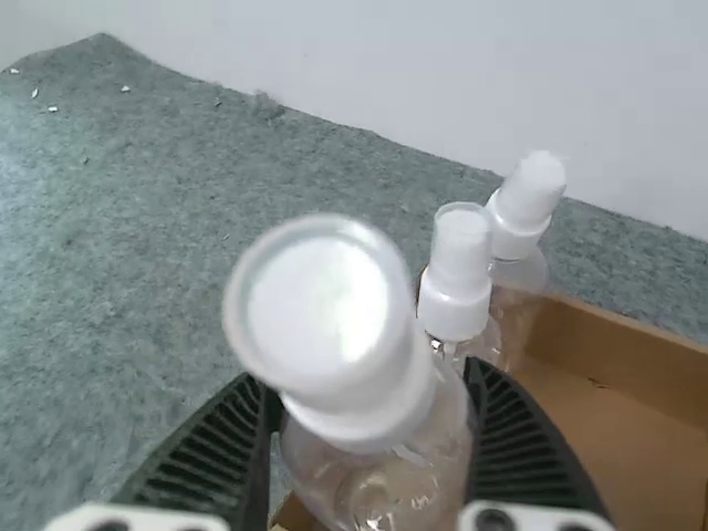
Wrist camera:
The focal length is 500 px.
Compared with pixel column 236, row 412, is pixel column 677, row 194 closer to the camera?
no
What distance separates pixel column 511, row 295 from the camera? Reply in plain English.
206 millimeters or so.
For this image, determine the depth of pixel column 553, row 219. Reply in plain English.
I'd estimate 368 millimeters.
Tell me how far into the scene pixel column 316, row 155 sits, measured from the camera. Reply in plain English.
425 millimeters.
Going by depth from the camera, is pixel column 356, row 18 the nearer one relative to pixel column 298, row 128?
yes
